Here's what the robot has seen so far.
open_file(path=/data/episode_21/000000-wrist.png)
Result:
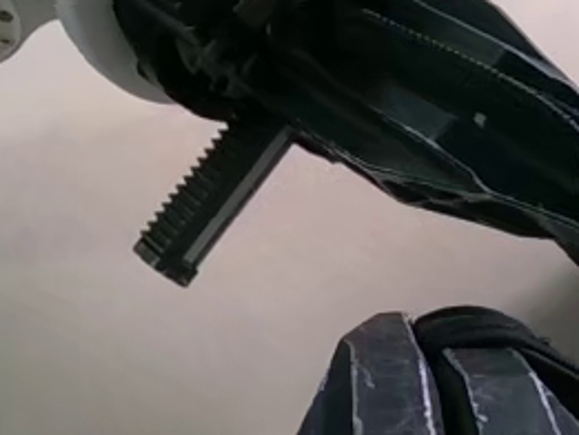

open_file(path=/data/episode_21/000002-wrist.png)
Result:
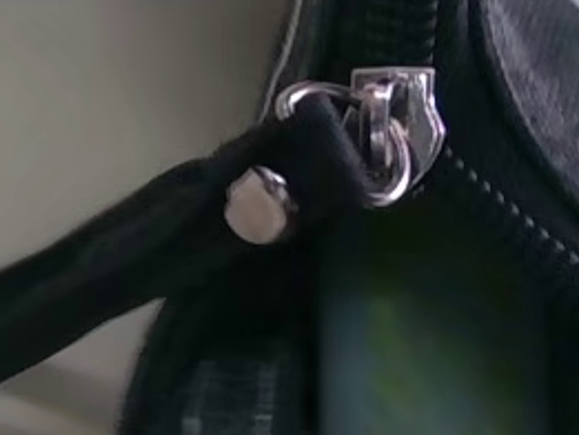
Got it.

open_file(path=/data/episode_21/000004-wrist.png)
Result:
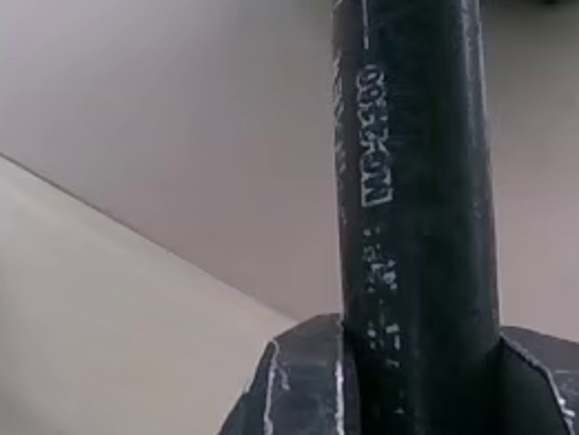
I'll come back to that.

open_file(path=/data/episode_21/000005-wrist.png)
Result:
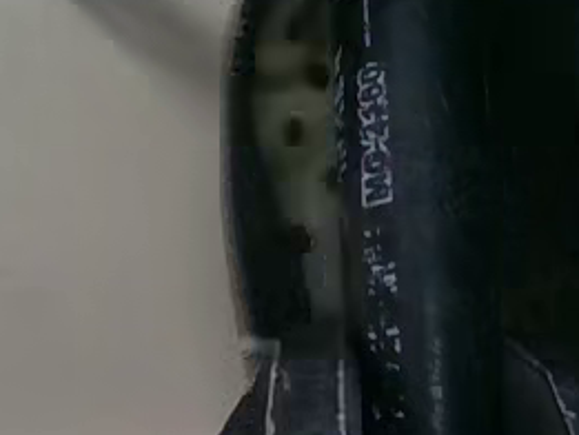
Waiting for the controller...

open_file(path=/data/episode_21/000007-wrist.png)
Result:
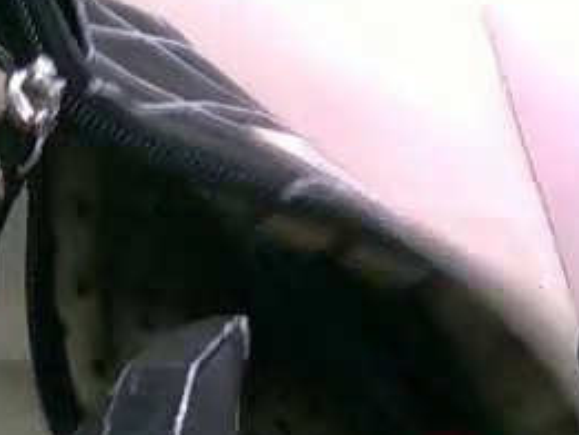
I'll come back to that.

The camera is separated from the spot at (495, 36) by fourteen inches.
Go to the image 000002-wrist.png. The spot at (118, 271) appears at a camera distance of three inches.
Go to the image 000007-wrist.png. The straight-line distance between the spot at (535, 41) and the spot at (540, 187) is three inches.
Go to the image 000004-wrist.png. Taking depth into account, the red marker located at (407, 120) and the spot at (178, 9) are eight inches apart.
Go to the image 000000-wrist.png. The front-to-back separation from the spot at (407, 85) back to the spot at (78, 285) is five inches.
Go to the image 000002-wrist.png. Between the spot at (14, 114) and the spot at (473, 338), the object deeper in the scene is the spot at (14, 114).
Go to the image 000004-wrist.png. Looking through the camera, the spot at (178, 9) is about eleven inches away.
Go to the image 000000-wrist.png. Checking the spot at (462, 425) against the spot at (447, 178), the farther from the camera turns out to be the spot at (447, 178).
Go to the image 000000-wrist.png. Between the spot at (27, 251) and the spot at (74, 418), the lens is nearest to the spot at (74, 418).
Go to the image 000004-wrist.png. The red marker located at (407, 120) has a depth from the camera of four inches.
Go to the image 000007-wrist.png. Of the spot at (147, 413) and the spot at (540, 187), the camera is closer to the spot at (147, 413).
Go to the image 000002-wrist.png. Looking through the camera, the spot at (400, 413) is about three inches away.
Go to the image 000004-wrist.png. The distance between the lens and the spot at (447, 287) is three inches.
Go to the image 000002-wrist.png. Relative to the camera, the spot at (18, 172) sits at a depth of five inches.
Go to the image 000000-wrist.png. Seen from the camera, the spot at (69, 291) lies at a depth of eleven inches.
